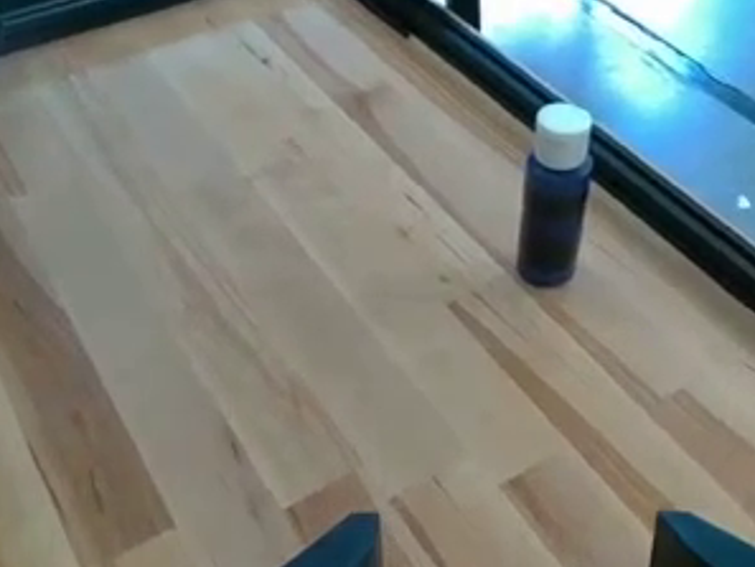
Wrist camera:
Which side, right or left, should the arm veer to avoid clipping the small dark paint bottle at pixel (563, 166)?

left

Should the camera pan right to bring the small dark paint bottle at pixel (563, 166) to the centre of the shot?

yes

